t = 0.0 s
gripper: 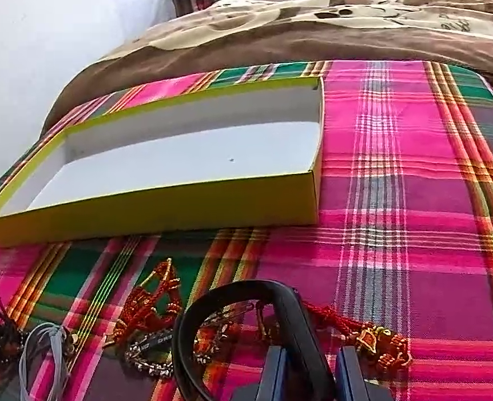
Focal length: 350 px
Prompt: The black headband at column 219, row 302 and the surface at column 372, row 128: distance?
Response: Somewhere around 191mm.

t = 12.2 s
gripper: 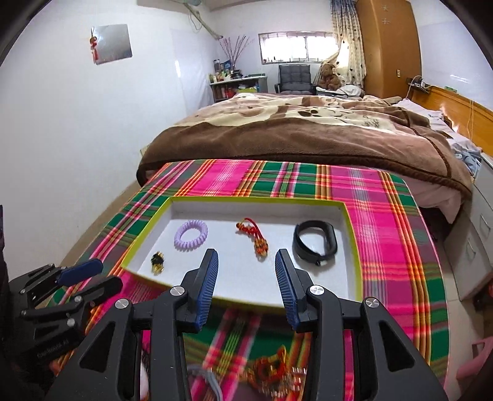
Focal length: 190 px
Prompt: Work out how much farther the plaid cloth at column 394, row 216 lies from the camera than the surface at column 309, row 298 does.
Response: 165mm behind.

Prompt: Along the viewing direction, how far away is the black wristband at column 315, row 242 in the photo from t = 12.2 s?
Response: About 232mm from the camera.

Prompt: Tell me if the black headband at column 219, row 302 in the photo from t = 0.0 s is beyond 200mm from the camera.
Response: no

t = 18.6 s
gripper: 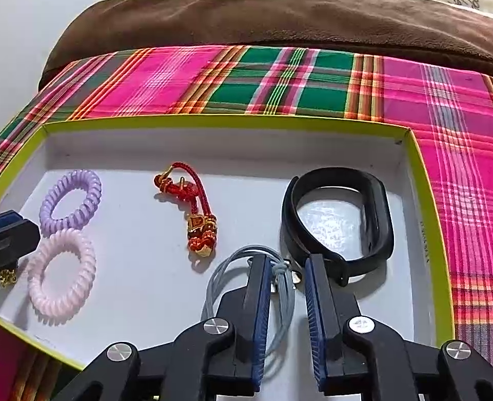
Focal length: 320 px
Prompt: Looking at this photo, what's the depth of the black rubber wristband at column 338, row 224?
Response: Its depth is about 162mm.

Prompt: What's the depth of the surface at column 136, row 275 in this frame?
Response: It's roughly 159mm from the lens.

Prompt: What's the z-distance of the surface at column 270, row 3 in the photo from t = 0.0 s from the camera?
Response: 1488mm.

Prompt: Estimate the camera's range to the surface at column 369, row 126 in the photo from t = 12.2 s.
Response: Its depth is about 753mm.

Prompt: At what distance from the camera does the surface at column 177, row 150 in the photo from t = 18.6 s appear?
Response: That's 205mm.

